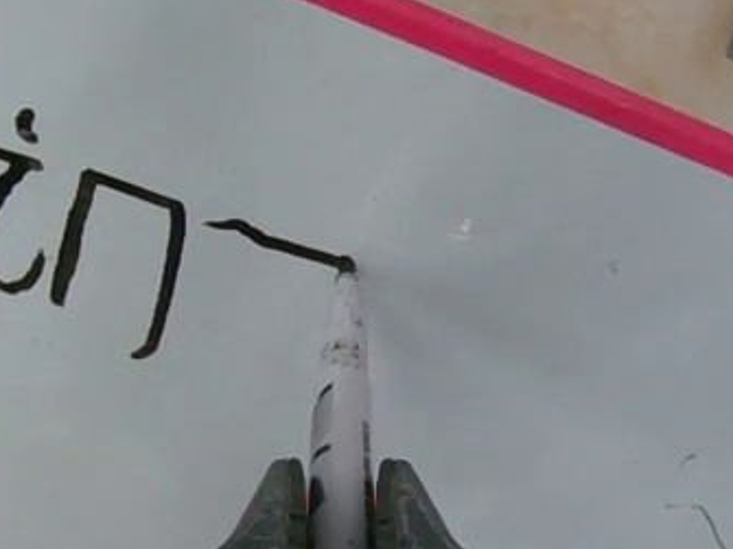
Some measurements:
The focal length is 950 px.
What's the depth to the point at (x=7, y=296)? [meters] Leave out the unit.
0.21

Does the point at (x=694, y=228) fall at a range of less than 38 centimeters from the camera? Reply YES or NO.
YES.

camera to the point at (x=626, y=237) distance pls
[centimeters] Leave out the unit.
17

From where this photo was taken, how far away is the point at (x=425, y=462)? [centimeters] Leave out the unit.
22

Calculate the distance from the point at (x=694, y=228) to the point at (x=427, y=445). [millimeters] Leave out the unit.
77

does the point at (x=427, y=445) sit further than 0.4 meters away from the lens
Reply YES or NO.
NO.

